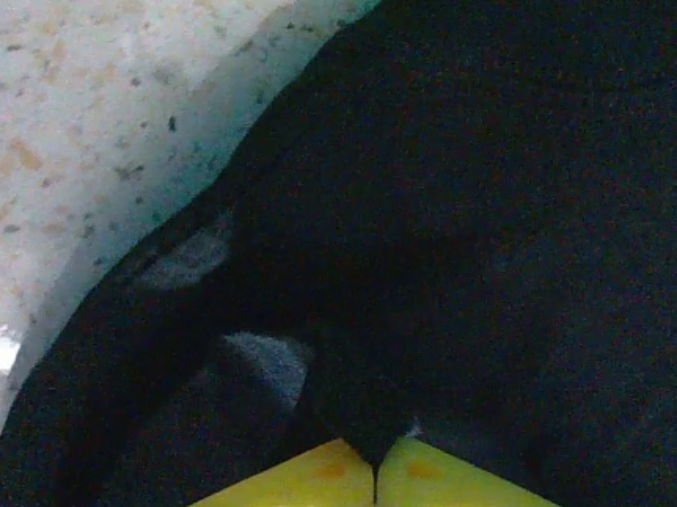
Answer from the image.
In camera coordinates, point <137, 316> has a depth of 14 cm.
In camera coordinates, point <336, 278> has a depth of 17 cm.
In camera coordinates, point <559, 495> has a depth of 24 cm.
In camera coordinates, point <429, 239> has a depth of 17 cm.
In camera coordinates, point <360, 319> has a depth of 18 cm.
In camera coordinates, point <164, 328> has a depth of 15 cm.
